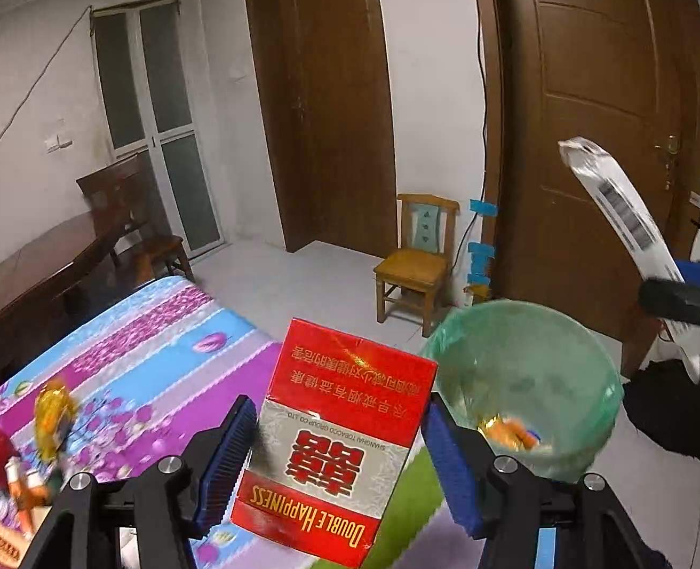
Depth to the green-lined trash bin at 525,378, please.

The depth is 42 centimeters.

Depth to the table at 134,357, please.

The depth is 36 centimeters.

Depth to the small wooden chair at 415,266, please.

The depth is 133 centimeters.

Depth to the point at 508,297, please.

The depth is 152 centimeters.

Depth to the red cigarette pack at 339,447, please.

The depth is 9 centimeters.

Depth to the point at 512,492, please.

The depth is 6 centimeters.

